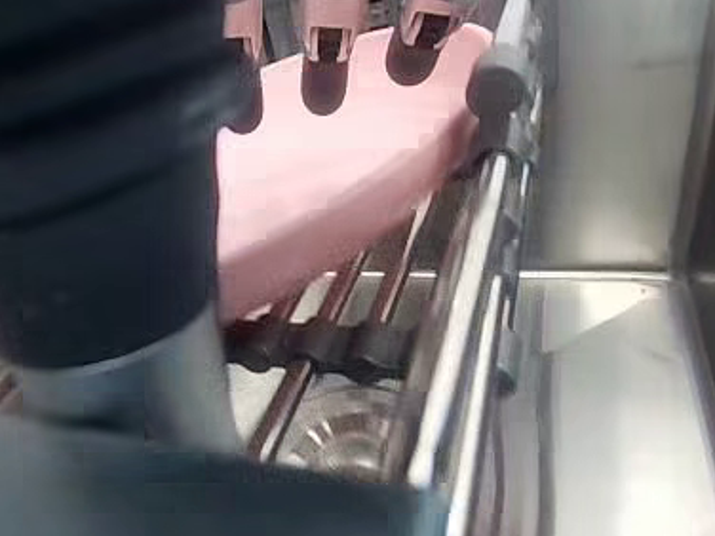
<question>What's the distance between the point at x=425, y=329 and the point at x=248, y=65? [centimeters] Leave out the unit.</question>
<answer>4.2</answer>
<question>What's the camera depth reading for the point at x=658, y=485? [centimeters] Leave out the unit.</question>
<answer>24.9</answer>
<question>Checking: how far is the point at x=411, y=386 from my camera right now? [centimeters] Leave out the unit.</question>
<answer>7.2</answer>
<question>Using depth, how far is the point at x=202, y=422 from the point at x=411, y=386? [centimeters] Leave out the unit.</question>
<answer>2.6</answer>
